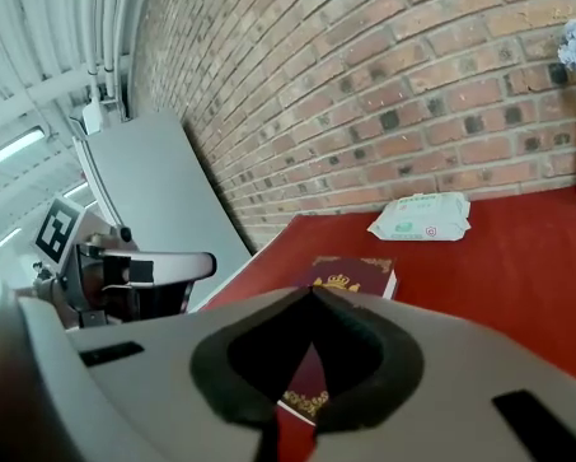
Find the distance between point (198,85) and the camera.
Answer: Maybe 0.718 m.
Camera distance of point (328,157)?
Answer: 0.520 m or so.
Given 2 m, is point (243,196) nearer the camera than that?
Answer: yes
